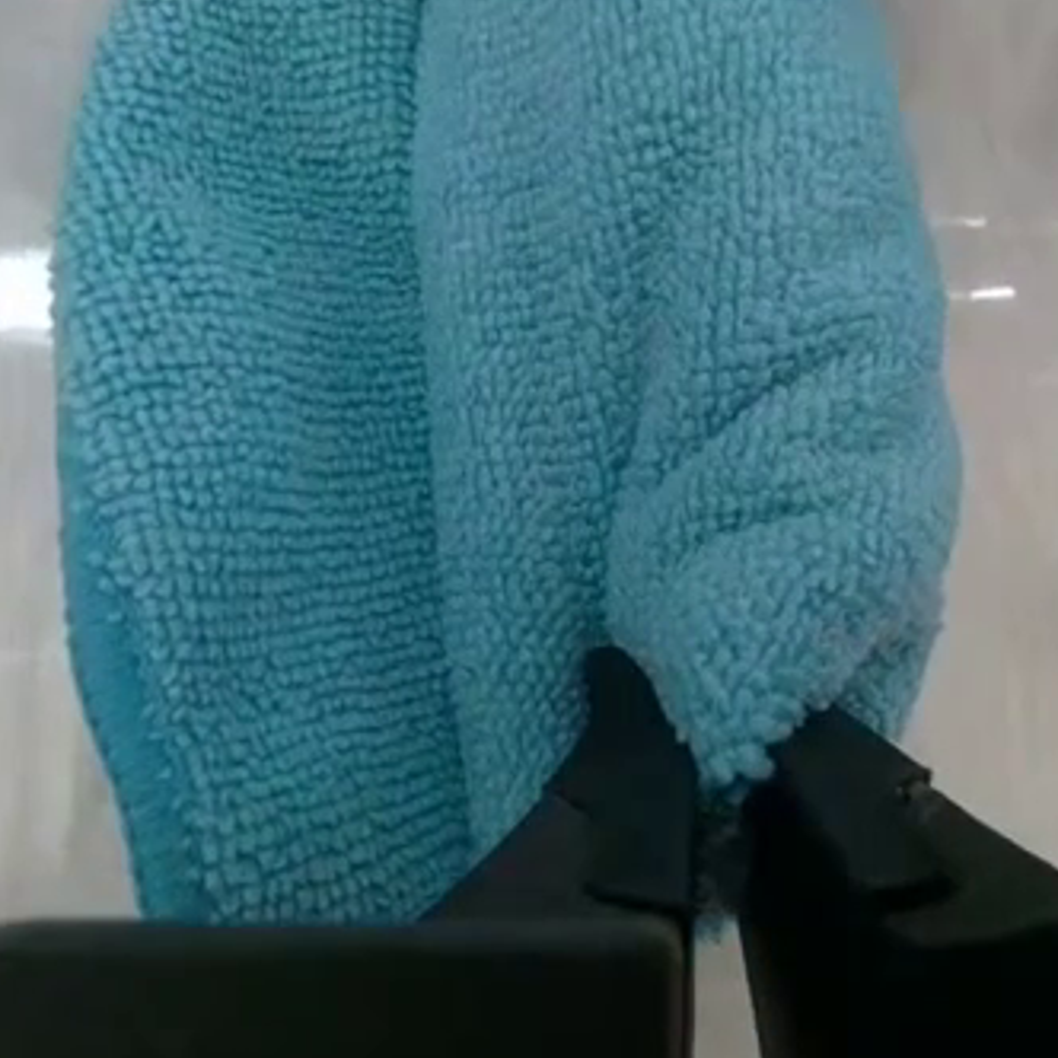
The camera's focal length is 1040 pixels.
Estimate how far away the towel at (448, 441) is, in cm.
11.1
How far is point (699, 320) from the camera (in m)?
0.108
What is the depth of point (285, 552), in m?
0.117
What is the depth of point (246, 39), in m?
0.131
